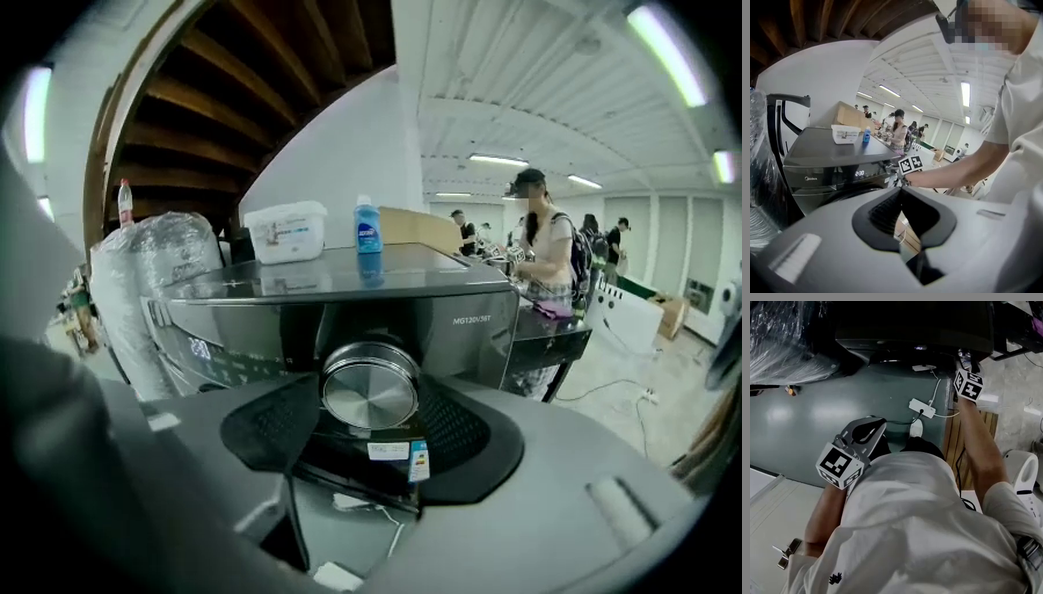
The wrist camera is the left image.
Q: Tell me the distance from the viewpoint to the round brushed-metal dial at (x=372, y=390). I need it in centimeters.
A: about 9 cm
Q: dist the white plastic tub at (x=284, y=232) to point (x=377, y=435) in centimeters?
A: about 34 cm
Q: What is the distance between the camera and the white plastic tub at (x=284, y=232) in centimeters?
A: about 30 cm
Q: Which of the dark grey washing machine at (x=475, y=343) and the small blue bottle at (x=368, y=225) is at the greater distance from the camera?
A: the small blue bottle
Q: So which is further, point (x=300, y=166) or point (x=528, y=327)?
A: point (x=300, y=166)
Q: Need depth of point (x=350, y=378) from the camera. I need it in centimeters.
A: about 9 cm
Q: Can you see whether point (x=266, y=259) or point (x=335, y=365) is farther from the camera?
A: point (x=266, y=259)
Q: Next: point (x=377, y=435) or point (x=457, y=178), which is closer to the camera?
A: point (x=377, y=435)
